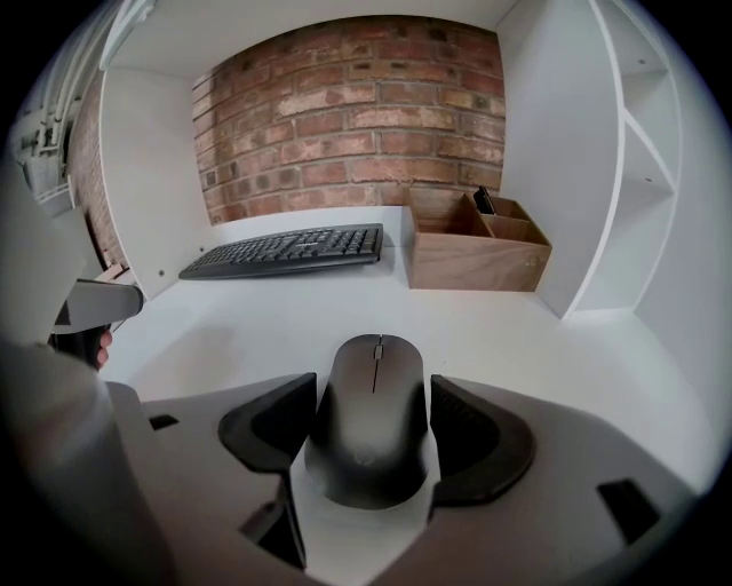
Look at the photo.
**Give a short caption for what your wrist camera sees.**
Gripper around a computer mouse on a white desk

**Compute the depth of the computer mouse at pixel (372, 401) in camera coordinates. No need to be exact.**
3 inches

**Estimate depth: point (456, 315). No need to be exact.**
7 inches

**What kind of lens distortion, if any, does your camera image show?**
Strong fisheye distortion with dark corners

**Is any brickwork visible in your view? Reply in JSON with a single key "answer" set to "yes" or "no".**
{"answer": "yes"}

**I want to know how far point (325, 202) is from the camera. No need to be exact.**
15 inches

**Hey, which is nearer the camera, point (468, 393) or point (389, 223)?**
point (468, 393)

